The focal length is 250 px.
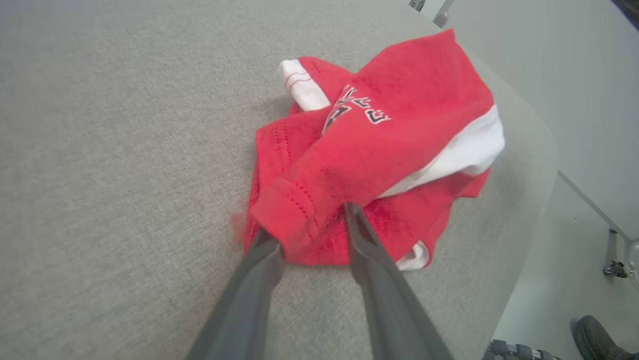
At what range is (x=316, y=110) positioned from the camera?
6.09 inches

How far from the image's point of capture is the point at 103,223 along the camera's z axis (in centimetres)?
11.1

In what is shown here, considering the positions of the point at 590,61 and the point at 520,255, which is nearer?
the point at 520,255

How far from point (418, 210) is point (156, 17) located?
0.252 m

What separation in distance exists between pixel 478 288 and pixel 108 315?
0.225 meters

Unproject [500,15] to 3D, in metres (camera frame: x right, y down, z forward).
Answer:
(0.650, -0.593, 0.890)

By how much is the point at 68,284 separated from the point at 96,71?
0.430ft

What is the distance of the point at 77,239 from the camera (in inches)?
4.11

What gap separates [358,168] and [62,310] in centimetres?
13.3

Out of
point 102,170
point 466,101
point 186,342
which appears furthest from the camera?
point 466,101

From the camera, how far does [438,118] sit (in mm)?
140

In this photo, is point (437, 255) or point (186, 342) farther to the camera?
point (437, 255)

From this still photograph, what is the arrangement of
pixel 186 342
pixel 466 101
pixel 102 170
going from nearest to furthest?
pixel 186 342 < pixel 102 170 < pixel 466 101

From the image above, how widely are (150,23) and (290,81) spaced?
0.456ft

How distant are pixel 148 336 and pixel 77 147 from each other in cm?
10.1

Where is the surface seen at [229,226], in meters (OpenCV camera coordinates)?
(-0.048, 0.025, 0.131)

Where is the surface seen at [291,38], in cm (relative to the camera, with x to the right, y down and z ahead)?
(-2.7, -14.1, 25.3)

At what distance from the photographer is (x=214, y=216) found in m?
0.131

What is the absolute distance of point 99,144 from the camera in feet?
0.424

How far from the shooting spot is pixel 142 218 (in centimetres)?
11.8

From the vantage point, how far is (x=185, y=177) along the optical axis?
0.136 meters

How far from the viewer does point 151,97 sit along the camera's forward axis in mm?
156

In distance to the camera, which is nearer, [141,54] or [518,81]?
[141,54]
